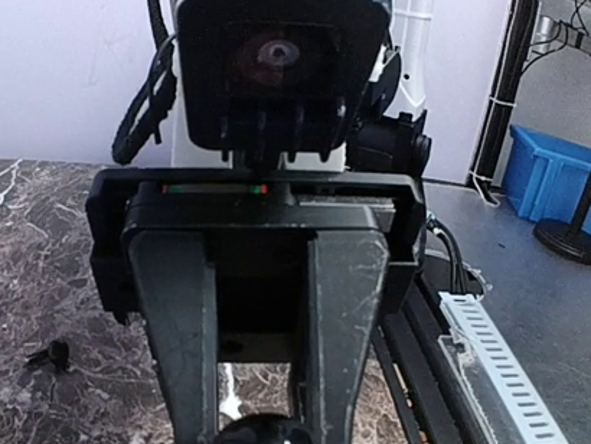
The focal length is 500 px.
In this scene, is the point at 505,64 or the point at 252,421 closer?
the point at 252,421

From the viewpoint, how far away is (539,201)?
68.0 centimetres

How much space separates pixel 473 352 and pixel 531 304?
0.135m

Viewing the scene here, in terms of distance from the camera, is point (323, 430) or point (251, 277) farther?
point (251, 277)

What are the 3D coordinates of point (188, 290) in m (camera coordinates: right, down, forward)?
(-0.026, 0.017, 0.118)

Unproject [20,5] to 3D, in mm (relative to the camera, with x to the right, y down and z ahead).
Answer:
(-384, -320, 588)

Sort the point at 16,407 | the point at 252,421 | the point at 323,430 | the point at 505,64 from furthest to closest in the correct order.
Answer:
1. the point at 505,64
2. the point at 16,407
3. the point at 323,430
4. the point at 252,421

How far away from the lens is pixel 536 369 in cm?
37.1

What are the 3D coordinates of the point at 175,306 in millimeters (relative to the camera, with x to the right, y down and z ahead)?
(-29, 20, 116)

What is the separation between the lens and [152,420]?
0.889ft

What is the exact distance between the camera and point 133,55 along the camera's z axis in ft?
2.119

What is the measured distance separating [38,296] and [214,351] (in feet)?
1.005

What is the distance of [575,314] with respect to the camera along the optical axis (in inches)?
18.33

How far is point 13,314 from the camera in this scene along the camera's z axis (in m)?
0.328

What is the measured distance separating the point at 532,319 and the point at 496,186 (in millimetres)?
397

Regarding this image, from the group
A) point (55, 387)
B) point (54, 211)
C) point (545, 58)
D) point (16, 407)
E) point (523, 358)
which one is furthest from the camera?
point (545, 58)

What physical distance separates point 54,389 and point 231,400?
11.5 cm

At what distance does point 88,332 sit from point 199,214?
0.248 metres

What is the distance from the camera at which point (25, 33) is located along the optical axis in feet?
1.991

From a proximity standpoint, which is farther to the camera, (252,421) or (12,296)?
(12,296)

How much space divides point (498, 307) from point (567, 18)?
651 mm

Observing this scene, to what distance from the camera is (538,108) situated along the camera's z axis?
93.3 cm

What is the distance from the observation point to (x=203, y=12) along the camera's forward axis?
8.7cm
